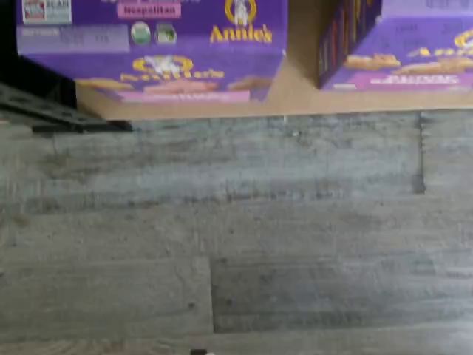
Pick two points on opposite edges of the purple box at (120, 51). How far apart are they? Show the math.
Real size ≈ 13.4 cm
Opposite edges: (18, 51), (284, 51)
Apparent size = 284 - 18 = 266 px
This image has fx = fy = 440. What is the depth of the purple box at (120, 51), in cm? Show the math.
Depth = focal length · real size / apparent size = 440 · 13.4 / 266 = 22.2 cm
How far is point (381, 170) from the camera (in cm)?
49.3
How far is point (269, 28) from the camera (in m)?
0.22
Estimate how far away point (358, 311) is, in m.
0.49
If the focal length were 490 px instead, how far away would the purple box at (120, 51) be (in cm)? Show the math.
Depth = focal length · real size / apparent size = 490 · 13.4 / 266 = 24.7 cm
